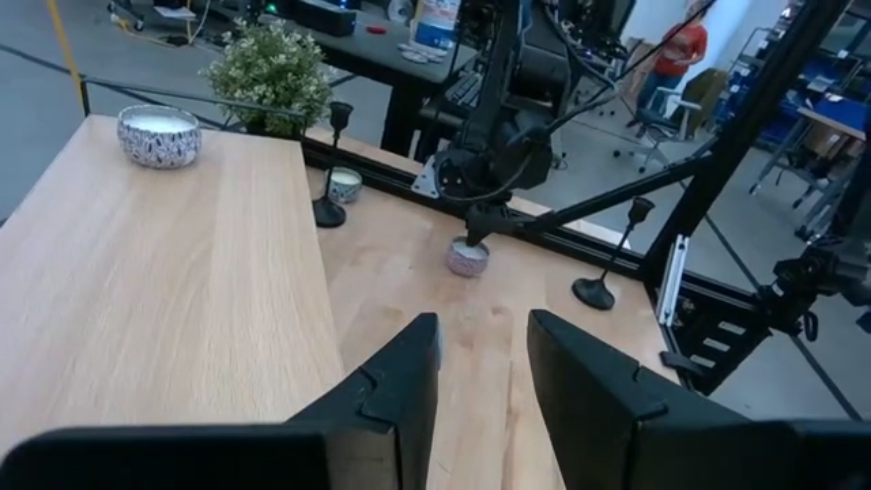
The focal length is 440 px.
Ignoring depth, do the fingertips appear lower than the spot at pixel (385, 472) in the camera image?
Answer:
No.
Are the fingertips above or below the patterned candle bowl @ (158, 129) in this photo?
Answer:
In the photo, the fingertips are below the patterned candle bowl @ (158, 129).
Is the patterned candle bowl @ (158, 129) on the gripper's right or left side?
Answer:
The answer is left.
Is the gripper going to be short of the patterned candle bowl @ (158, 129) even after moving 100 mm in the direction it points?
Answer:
yes
